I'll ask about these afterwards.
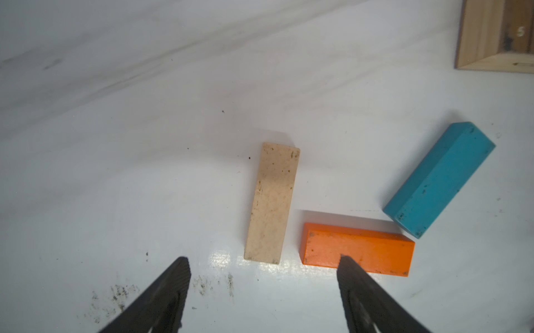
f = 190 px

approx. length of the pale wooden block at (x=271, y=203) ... 88 millimetres
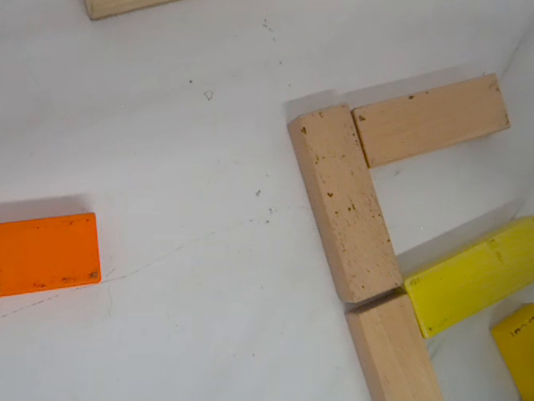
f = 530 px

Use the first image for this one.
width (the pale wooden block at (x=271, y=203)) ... 29 millimetres
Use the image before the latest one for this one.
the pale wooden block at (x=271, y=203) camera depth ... 144 millimetres
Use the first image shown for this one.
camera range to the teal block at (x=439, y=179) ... 146 millimetres
